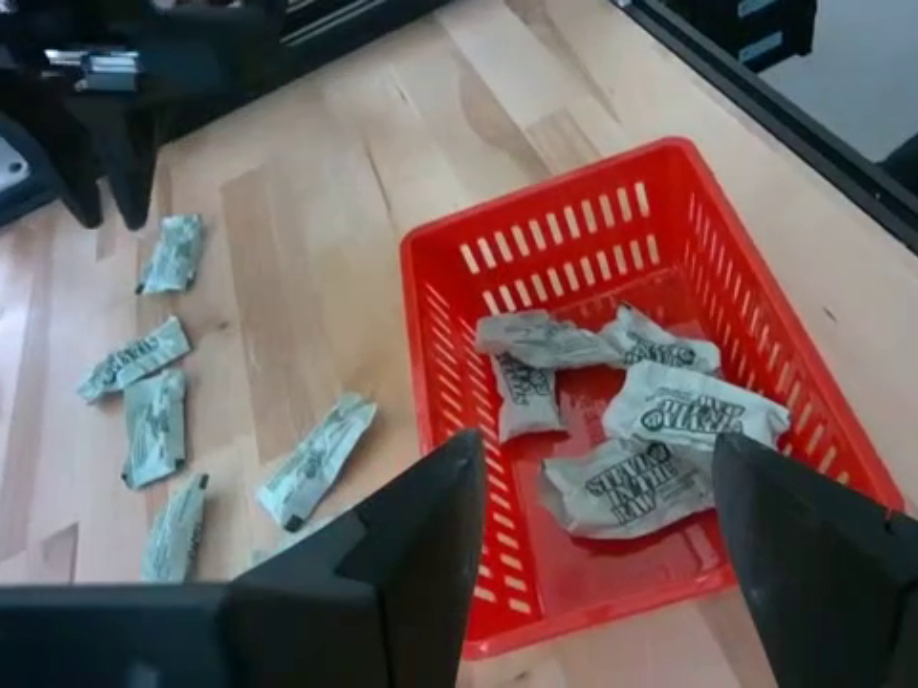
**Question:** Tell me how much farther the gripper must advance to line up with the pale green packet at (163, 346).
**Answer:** 19.6 cm

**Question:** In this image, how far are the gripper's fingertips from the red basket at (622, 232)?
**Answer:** 15.0 cm

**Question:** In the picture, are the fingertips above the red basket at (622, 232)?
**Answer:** no

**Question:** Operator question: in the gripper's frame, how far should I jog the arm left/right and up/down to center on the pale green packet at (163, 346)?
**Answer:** 20.4 cm to the left / 5.0 cm down

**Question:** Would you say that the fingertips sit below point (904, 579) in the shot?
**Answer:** no

